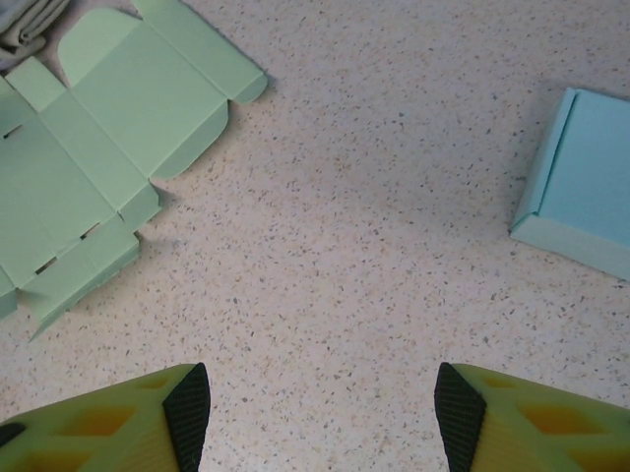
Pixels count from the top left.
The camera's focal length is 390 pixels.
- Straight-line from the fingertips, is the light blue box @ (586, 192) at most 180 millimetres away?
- no
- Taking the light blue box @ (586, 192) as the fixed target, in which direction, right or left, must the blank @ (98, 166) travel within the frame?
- right
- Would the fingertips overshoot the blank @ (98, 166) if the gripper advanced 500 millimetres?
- yes
